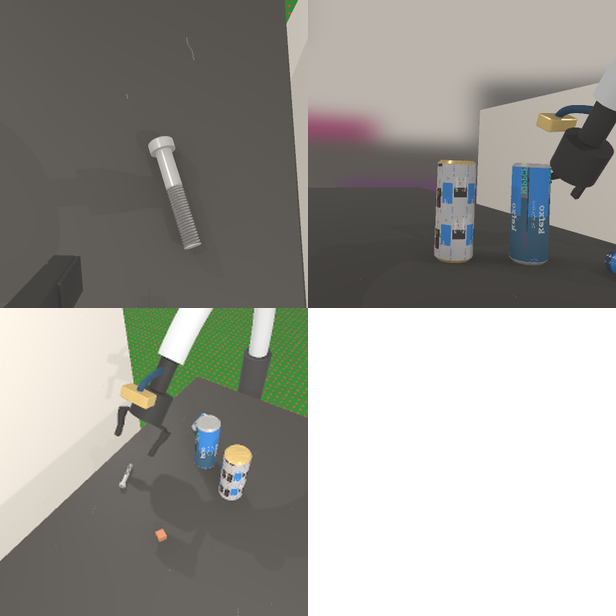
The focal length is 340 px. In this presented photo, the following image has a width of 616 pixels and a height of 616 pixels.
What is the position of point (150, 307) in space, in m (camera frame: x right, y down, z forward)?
(-0.002, 0.080, 0.179)

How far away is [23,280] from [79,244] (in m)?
0.032

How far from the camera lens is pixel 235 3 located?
0.270 m

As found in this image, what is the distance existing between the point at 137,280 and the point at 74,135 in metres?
0.096

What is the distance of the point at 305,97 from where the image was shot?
0.941 m

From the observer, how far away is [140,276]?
185 mm

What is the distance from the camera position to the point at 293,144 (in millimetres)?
219

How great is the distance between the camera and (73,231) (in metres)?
0.194

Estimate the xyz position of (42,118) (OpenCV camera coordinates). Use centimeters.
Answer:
(-6.9, -2.2, 22.3)

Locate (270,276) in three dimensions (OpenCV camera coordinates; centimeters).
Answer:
(6.5, 6.9, 18.5)

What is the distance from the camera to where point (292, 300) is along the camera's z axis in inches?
7.08

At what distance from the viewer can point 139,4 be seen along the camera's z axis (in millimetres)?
266

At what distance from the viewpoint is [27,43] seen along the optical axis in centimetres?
24.7

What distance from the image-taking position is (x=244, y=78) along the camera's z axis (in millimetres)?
240
